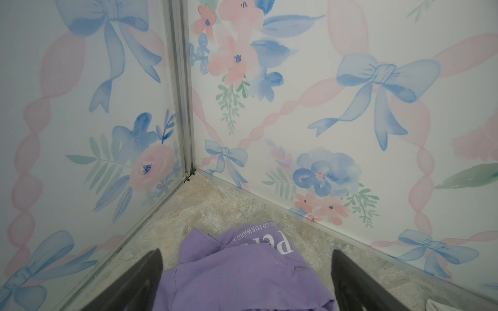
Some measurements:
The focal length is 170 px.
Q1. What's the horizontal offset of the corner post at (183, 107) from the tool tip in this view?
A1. Close to 6.1 in left.

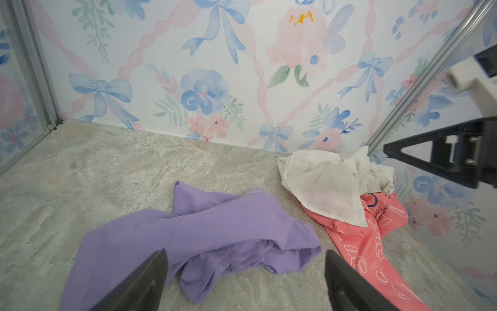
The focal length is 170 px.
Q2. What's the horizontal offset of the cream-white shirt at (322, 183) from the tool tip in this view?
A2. Close to 8.4 in right.

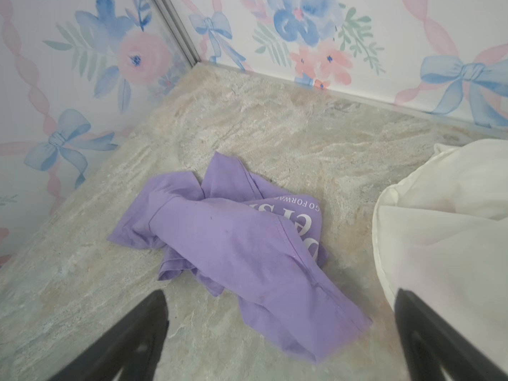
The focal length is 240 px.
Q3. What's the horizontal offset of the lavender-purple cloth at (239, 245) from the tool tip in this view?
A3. Close to 2.0 in left.

